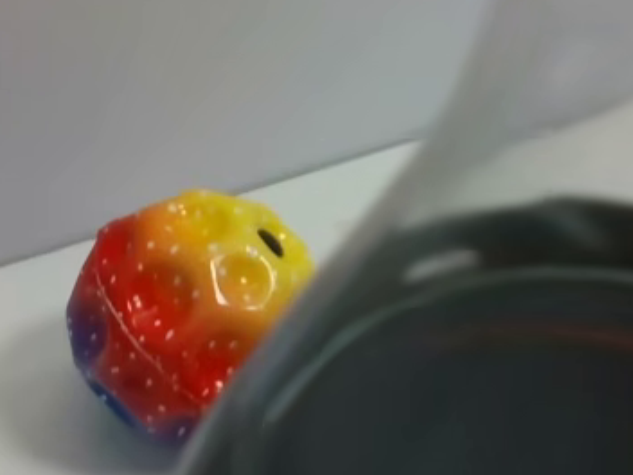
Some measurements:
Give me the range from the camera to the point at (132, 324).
25.1 cm.
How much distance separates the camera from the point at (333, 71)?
38.3 cm.
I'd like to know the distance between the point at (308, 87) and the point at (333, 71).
1.1 cm.
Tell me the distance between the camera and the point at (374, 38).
38.6 cm.
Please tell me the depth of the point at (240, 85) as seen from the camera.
36.6 cm.
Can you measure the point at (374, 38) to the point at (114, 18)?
10.0 cm.
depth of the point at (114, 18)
32.8 cm.
